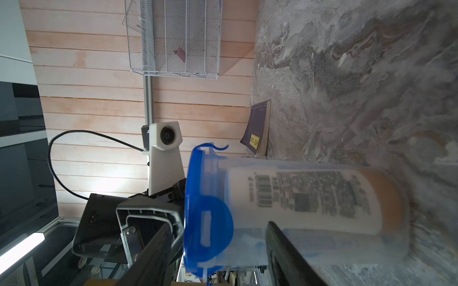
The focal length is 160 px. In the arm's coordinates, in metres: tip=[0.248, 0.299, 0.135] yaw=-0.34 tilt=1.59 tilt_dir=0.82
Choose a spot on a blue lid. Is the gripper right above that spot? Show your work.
Blue lid: pixel (191, 178)
Going straight down, the gripper lands at: (292, 236)
Error right in the picture ≈ 0.027 m (measured parallel to the ground, though from here the point appears left of the landing spot)
Error up in the picture ≈ 0.007 m
Picture right, in the arm's axes = (cos(yaw), sin(yaw)) = (cos(-0.34), sin(-0.34)) = (0.943, -0.333)
Picture up, in the arm's axes = (-sin(yaw), cos(yaw)) = (0.333, 0.943)
Move = error right * picture right + error up * picture up = 0.027 * (0.943, -0.333) + 0.007 * (0.333, 0.943) = (0.028, -0.002) m
Goal = tip + move = (0.248, 0.299) + (0.028, -0.002) = (0.276, 0.297) m
Length of the move = sqrt(0.028^2 + (-0.002)^2) = 0.028 m
Lined up (within 0.02 m)? 0.028 >= 0.02, so no
